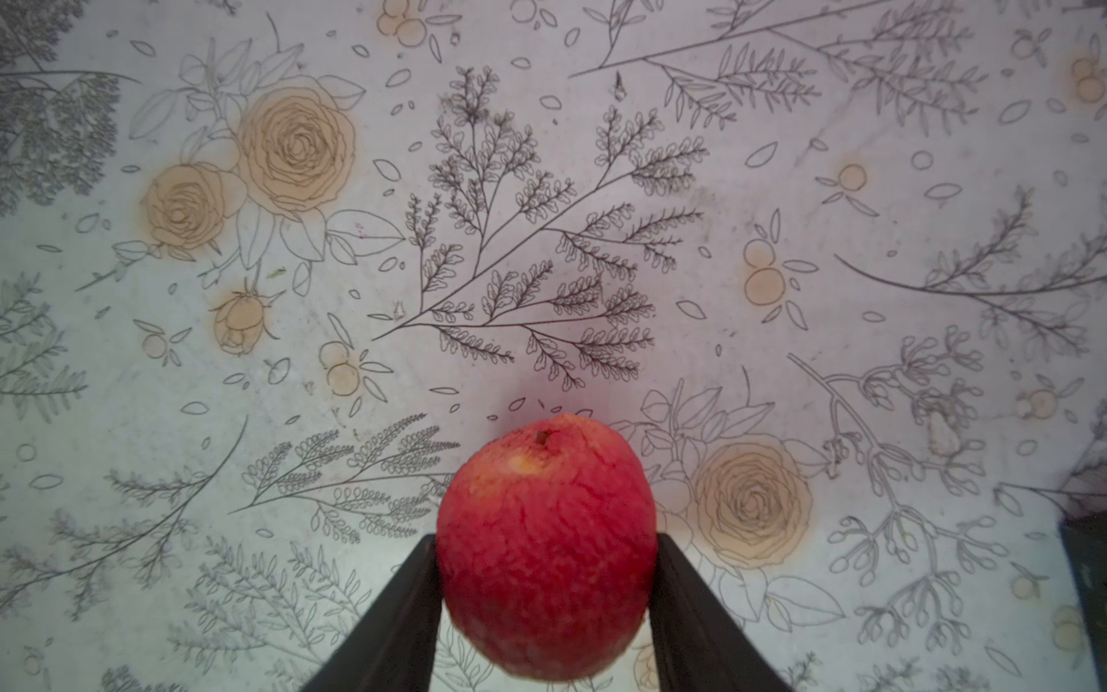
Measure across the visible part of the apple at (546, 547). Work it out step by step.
Actual size ≈ 4.5 cm
Opposite edges: (436, 547), (656, 547)
Apparent size = 656 - 436 = 220 px
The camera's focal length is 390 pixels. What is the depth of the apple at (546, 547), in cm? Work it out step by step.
Distance = focal length × actual size / apparent size = 390 × 4.5 / 220 = 8.0 cm
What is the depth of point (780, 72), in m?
0.123
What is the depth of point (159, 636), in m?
0.128
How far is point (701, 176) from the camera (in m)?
0.124
